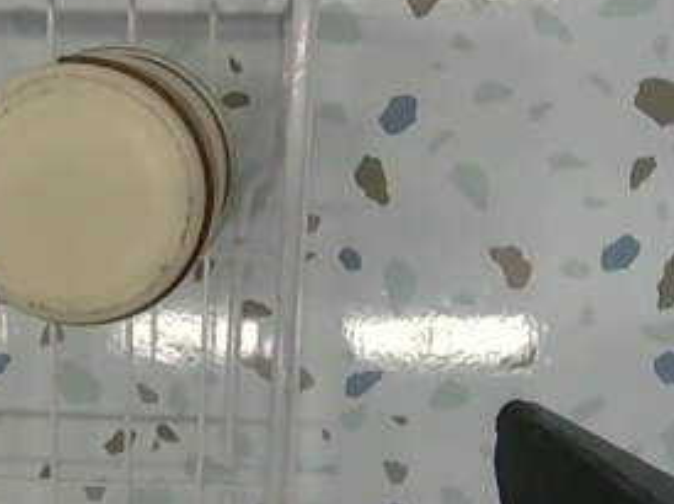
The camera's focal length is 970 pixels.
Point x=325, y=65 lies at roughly 36 centimeters from the camera.
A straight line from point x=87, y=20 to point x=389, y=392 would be 18 centimeters long.
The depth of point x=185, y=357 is 37 centimeters.
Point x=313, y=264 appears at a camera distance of 37 centimeters.
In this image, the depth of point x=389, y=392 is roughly 38 centimeters.
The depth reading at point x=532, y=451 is 13 centimeters.
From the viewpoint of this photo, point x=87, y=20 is 35 centimeters away.
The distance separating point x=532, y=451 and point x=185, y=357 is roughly 26 centimeters.
